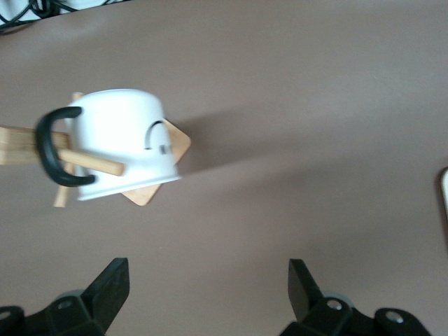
Is the black handle's pixel column index in the image higher than the cup's?
a. yes b. no
Answer: b
If the black handle started tipping sideways toward the cup, which side of the black handle, right or left as the camera sees it, would need a brace?
a. right b. left
Answer: a
